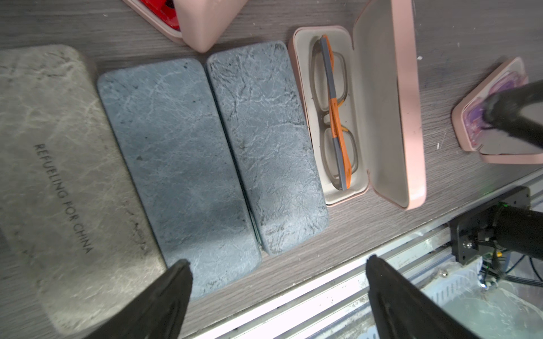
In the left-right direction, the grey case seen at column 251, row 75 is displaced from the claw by 2 cm to the left.
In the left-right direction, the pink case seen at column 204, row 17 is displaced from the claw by 4 cm to the left.
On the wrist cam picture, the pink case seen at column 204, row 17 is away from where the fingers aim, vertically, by 11 cm up.
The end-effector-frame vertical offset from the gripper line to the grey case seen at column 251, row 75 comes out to 8 cm up.
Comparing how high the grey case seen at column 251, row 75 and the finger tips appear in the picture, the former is higher.
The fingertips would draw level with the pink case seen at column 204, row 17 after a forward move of 6 cm.
